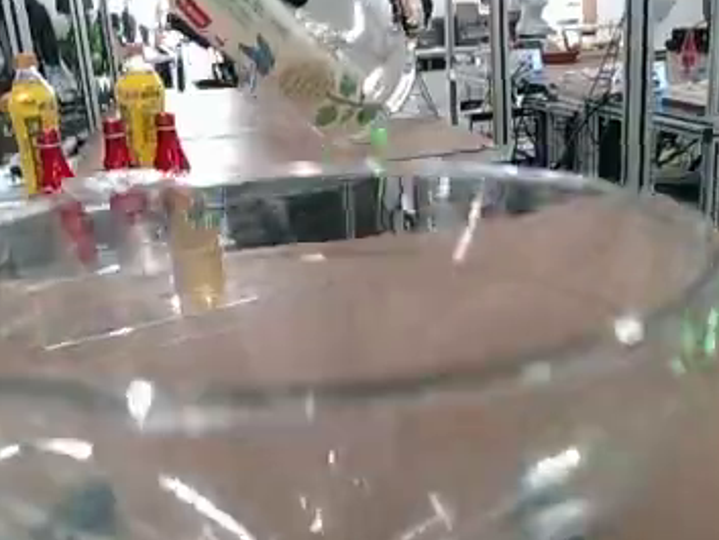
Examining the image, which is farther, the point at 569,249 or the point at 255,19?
the point at 255,19

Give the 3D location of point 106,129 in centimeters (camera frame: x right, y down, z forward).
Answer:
(-35.6, -19.8, 110.8)

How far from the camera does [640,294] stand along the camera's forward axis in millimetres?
152

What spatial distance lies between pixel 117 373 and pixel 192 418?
110 mm

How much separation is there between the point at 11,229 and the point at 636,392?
145 mm

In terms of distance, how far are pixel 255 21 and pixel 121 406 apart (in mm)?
363

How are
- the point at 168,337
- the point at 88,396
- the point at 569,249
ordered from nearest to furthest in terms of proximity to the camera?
the point at 88,396 < the point at 569,249 < the point at 168,337

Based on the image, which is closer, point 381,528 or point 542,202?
point 381,528

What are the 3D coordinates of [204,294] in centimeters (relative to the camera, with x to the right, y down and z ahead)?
(-4.2, 0.7, 21.4)

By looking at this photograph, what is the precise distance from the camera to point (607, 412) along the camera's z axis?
0.319 ft

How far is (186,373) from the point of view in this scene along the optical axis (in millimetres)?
196

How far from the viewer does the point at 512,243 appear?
19.6 centimetres

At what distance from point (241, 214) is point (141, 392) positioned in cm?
14.2

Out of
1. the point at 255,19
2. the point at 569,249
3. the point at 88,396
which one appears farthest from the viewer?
the point at 255,19

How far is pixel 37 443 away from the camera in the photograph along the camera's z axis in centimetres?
8.6

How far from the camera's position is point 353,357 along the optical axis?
0.675 feet

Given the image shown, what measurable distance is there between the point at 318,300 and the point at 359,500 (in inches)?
5.06

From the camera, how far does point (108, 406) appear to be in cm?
8.5

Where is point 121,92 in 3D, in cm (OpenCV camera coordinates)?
(-33.4, -24.8, 109.9)

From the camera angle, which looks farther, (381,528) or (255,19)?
(255,19)

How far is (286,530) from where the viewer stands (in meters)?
0.089

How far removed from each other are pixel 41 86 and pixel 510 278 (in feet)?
3.257

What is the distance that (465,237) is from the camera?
8.12 inches
